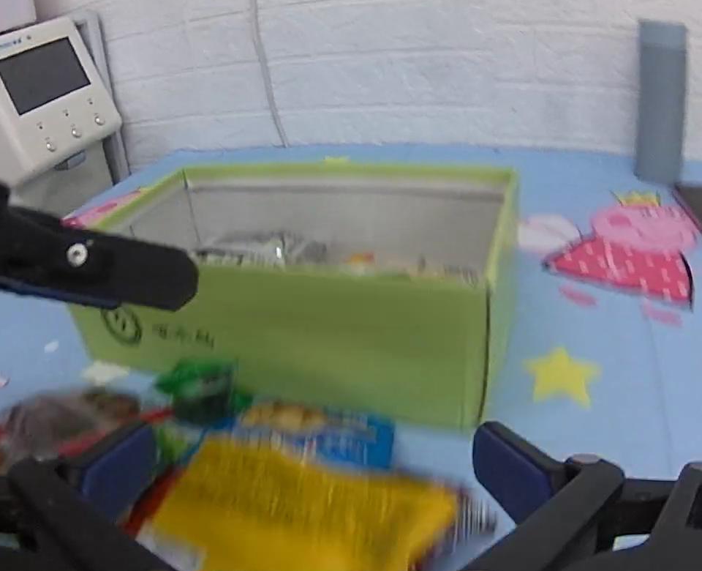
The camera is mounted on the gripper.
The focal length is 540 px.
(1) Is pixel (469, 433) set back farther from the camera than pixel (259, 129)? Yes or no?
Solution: no
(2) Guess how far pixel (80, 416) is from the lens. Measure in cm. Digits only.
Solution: 26.6
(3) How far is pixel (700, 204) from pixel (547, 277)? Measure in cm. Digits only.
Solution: 23.5
